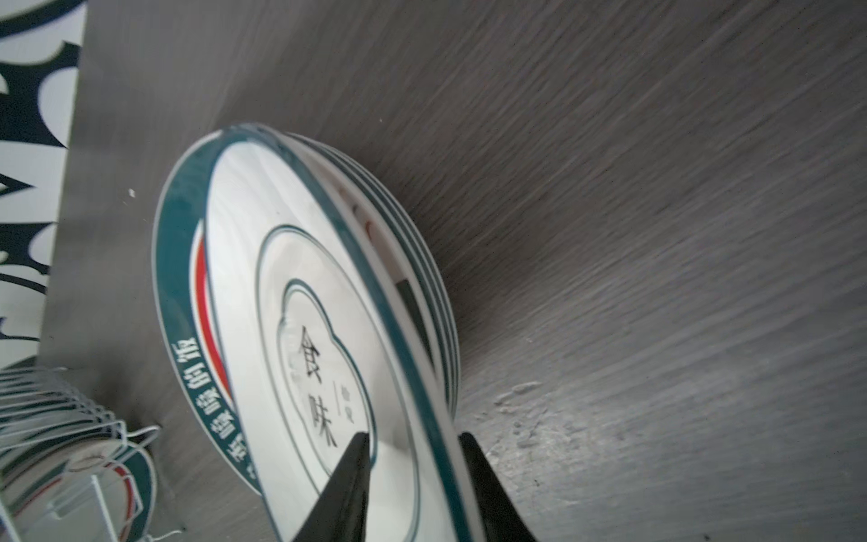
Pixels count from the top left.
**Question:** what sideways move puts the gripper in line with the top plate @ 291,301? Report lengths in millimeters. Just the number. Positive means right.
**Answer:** -68

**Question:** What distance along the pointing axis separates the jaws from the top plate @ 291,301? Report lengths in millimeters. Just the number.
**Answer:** 74

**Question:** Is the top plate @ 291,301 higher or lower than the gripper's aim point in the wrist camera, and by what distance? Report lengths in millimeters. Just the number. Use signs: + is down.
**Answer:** -4

